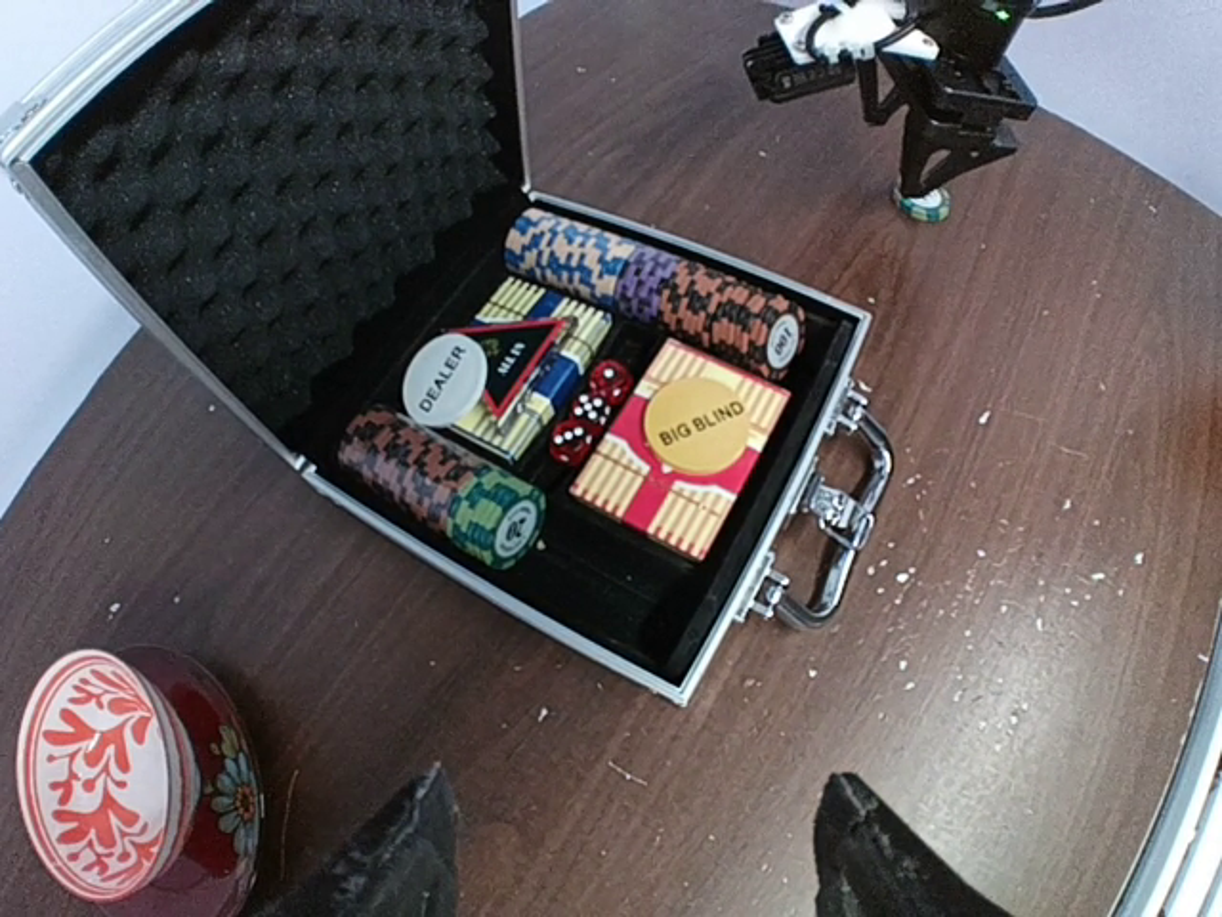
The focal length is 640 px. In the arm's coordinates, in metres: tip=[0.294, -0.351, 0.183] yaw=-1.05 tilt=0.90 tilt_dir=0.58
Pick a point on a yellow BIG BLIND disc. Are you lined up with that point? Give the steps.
Yellow BIG BLIND disc: at (697, 425)
Spot straight below the gripper: (667, 791)
Error right in the image ≈ 0.016 m
Error up in the image ≈ 0.153 m
Image right, in the arm's axes = (cos(yaw), sin(yaw)) = (cos(-1.05), sin(-1.05)) = (0.498, -0.867)
Image up, in the arm's axes = (-sin(yaw), cos(yaw)) = (0.867, 0.498)
Move = error right × image right + error up × image up = 0.016 × (0.498, -0.867) + 0.153 × (0.867, 0.498) = (0.141, 0.062) m
Goal = tip + move = (0.294, -0.351) + (0.141, 0.062) = (0.435, -0.289) m
Distance to move = √(0.141² + 0.062²) = 0.154 m
Lined up (within 0.02 m)? 0.154 ≥ 0.02, so no
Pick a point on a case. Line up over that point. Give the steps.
Case: at (291, 180)
Spot straight below the gripper: (667, 791)
Error right in the image ≈ -0.130 m
Error up in the image ≈ 0.196 m
Image right, in the arm's axes = (cos(yaw), sin(yaw)) = (cos(-1.05), sin(-1.05)) = (0.498, -0.867)
Image up, in the arm's axes = (-sin(yaw), cos(yaw)) = (0.867, 0.498)
Move = error right × image right + error up × image up = -0.130 × (0.498, -0.867) + 0.196 × (0.867, 0.498) = (0.105, 0.210) m
Goal = tip + move = (0.294, -0.351) + (0.105, 0.210) = (0.399, -0.141) m
Distance to move = √(0.105² + 0.210²) = 0.235 m
Already lined up (within 0.02 m)? 0.235 ≥ 0.02, so no
